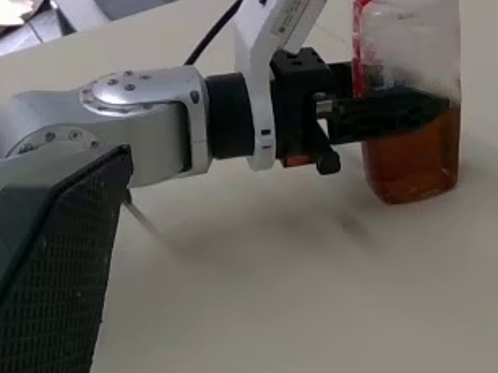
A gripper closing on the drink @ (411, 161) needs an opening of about 6 centimetres.
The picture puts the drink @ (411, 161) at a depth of 37 centimetres.
